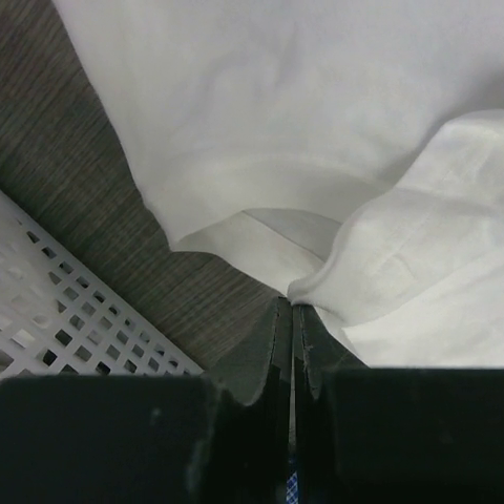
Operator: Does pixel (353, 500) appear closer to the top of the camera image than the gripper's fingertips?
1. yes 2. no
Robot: 2
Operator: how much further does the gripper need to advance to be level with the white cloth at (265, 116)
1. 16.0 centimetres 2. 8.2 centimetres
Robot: 2
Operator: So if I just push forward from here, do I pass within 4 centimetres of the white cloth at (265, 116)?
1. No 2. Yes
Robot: 2
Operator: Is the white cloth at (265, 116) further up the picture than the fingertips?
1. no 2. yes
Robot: 2
